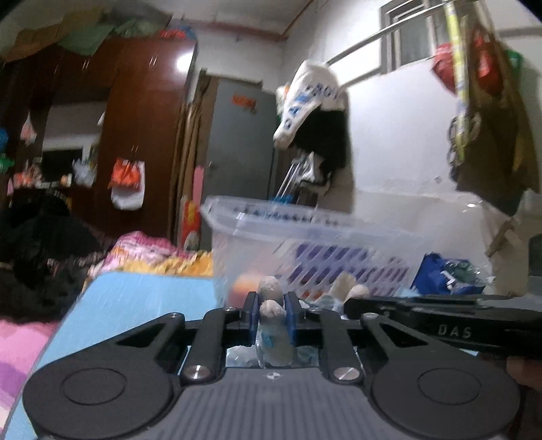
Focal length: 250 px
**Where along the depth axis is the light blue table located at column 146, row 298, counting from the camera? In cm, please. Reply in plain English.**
The light blue table located at column 146, row 298 is at a depth of 28.3 centimetres.

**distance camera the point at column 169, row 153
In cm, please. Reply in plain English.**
The point at column 169, row 153 lies at roughly 211.9 centimetres from the camera.

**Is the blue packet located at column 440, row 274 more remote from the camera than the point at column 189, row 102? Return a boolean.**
False

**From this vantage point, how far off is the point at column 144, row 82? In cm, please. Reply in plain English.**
The point at column 144, row 82 appears at a camera distance of 183.6 centimetres.

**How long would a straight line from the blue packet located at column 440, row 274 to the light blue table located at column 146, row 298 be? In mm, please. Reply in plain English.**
The estimated distance from the light blue table located at column 146, row 298 to the blue packet located at column 440, row 274 is 799 millimetres.

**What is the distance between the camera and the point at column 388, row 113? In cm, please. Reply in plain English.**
Measured from the camera, the point at column 388, row 113 is 107.7 centimetres away.

